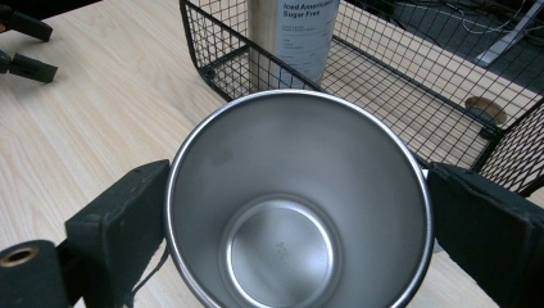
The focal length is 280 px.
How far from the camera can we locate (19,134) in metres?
0.30

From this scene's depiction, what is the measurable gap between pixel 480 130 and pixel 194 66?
1.197ft

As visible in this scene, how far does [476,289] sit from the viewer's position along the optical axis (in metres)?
0.23

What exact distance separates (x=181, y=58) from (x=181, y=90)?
65mm

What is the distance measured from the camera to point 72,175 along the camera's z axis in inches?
10.71

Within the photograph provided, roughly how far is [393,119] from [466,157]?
86 millimetres

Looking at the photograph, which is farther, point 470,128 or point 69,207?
point 470,128

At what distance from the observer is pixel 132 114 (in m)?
0.32

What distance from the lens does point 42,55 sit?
379mm

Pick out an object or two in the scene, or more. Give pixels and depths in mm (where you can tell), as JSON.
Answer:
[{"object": "stainless steel cup", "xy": [282, 218]}, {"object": "black wire basket", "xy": [212, 51]}, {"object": "small round brown disc", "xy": [483, 105], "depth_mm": 354}, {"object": "upright silver drink can", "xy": [302, 32], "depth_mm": 245}]

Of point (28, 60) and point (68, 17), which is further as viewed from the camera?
point (68, 17)

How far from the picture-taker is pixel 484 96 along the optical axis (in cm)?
36.3

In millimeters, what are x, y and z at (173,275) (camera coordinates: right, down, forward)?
(-78, 98, 222)

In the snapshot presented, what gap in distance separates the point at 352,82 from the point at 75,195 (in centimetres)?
33.2

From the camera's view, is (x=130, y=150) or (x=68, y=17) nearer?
(x=130, y=150)

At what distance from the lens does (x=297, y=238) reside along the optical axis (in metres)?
0.12

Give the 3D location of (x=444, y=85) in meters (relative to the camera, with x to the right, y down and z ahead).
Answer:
(0.231, -0.091, 0.370)

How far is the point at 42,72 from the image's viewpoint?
32.9 centimetres
